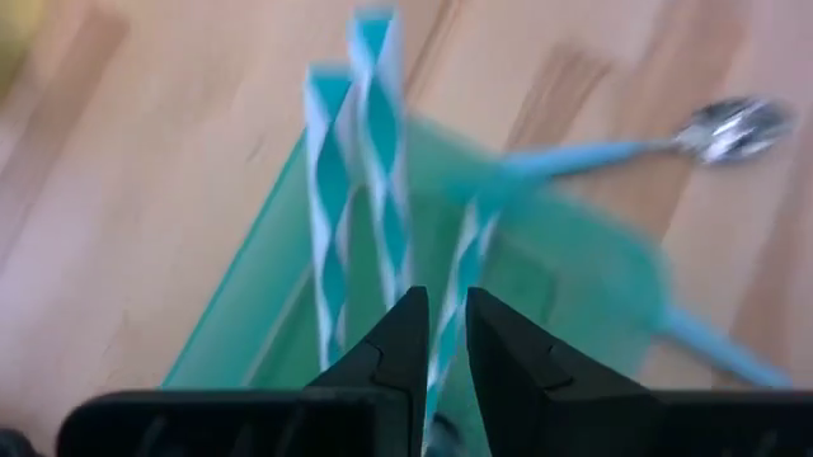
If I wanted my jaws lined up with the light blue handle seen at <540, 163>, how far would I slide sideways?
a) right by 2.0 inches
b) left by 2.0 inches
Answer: a)
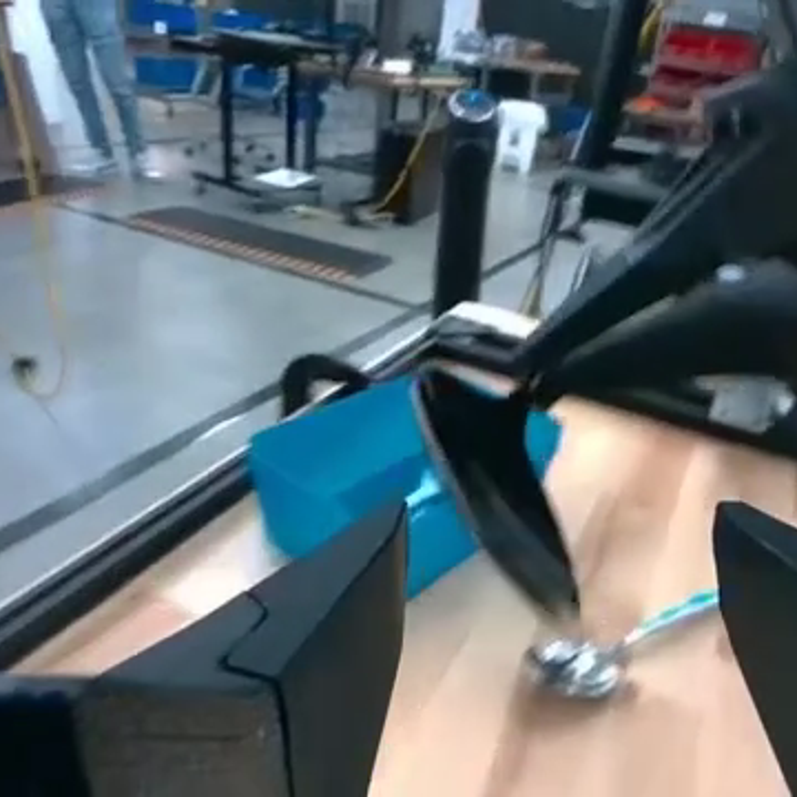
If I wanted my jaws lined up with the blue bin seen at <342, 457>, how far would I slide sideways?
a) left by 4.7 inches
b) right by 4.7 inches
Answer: a)
